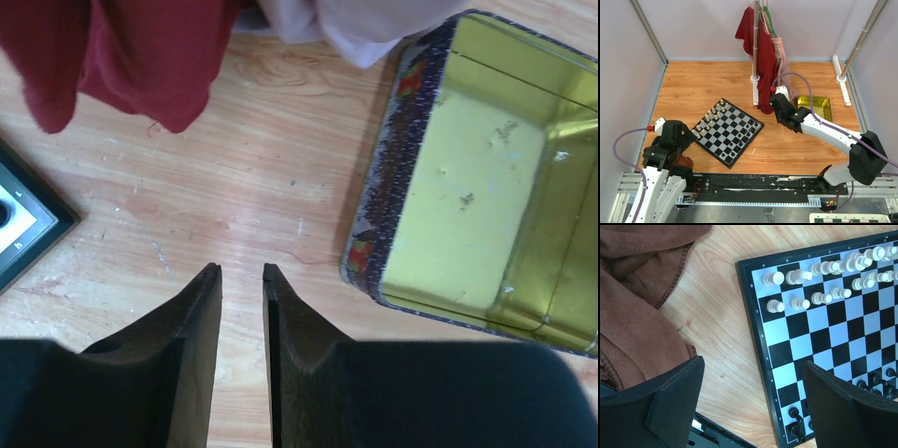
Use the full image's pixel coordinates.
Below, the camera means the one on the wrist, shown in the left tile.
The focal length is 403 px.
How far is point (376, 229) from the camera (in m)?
0.23
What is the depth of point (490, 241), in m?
0.29
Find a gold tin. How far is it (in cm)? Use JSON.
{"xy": [510, 177], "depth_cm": 28.6}
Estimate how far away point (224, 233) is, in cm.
25.2
